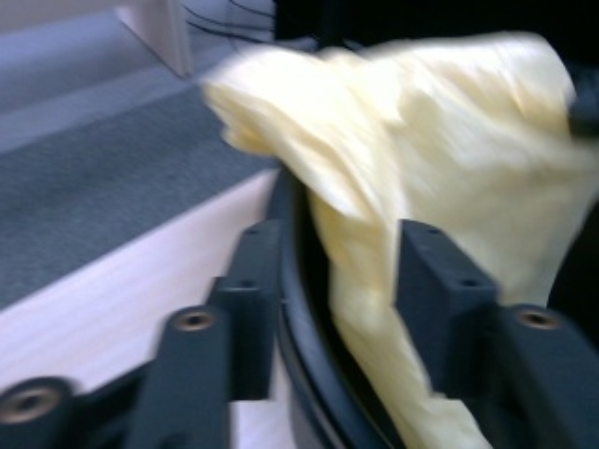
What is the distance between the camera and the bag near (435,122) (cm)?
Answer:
Roughly 18.1 cm
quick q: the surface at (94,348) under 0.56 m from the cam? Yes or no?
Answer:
Yes
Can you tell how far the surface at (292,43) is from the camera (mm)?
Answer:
Roughly 1887 mm
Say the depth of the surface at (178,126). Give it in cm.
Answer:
Roughly 150.6 cm
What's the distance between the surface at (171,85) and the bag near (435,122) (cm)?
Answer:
Roughly 166.4 cm
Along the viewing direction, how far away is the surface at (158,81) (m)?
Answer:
Roughly 1.661 m
